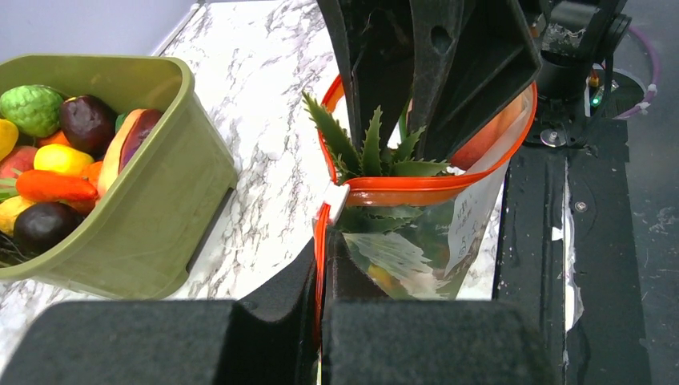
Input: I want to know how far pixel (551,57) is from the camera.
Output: 0.406m
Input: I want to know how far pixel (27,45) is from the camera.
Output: 0.563m
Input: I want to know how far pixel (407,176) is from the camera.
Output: 0.140m
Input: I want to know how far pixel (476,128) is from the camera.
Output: 0.153m
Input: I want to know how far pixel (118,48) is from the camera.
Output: 0.701m
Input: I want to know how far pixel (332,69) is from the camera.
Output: 0.598m
